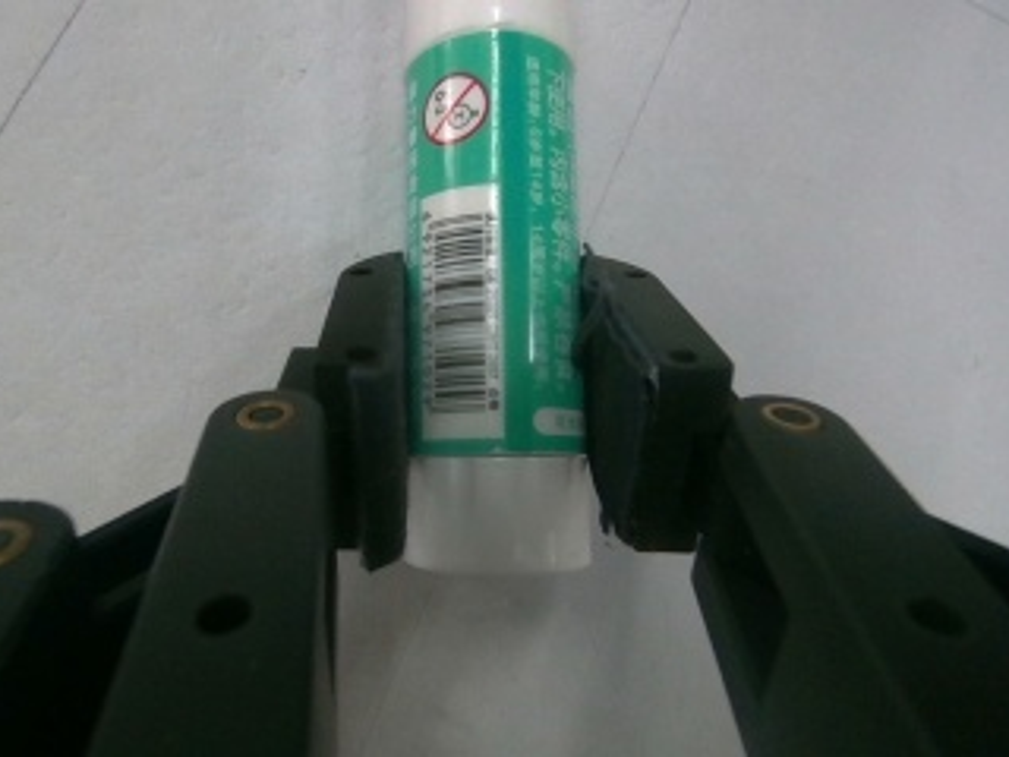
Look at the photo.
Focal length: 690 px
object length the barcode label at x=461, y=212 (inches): 1.3
